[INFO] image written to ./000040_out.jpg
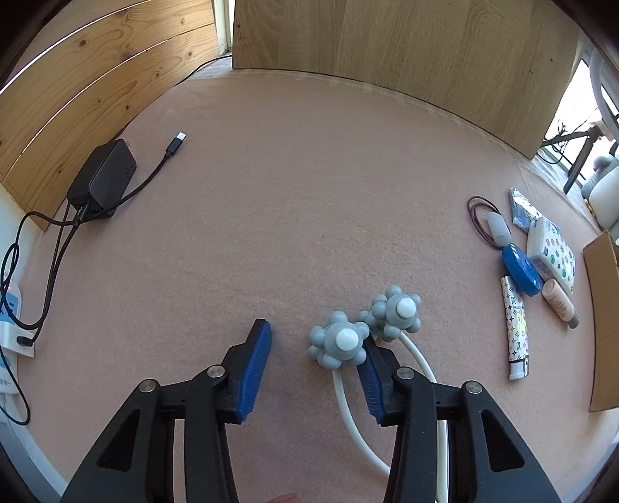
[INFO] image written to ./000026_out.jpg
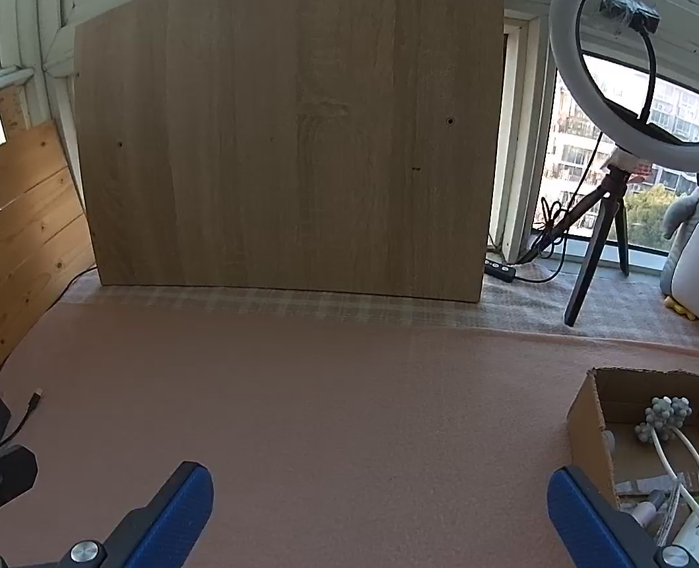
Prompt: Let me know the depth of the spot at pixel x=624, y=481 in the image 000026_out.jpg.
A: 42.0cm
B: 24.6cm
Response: B

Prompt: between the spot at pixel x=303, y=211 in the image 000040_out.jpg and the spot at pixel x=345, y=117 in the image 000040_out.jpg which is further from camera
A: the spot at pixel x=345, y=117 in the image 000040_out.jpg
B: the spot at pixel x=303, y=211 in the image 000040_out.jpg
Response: A

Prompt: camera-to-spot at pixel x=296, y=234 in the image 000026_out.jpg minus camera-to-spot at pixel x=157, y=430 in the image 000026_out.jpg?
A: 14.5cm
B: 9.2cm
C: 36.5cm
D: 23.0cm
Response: A

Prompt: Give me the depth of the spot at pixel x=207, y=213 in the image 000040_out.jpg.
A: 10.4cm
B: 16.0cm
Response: B

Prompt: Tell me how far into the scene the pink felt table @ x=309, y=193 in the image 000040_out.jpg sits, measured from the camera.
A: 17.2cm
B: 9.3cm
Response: A

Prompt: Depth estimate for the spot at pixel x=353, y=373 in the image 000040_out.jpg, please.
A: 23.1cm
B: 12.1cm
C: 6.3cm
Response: B

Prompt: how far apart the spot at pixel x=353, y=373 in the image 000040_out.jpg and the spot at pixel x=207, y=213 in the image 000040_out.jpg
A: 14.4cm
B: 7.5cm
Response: A

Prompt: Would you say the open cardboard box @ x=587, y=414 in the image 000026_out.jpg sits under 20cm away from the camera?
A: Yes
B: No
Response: B

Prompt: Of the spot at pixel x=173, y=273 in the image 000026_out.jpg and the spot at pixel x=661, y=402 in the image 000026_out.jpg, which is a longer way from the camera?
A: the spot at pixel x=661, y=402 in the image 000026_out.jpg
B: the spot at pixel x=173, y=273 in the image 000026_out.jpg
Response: B

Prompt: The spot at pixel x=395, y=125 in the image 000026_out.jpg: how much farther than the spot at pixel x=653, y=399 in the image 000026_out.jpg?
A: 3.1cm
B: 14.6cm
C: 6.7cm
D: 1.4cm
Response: B

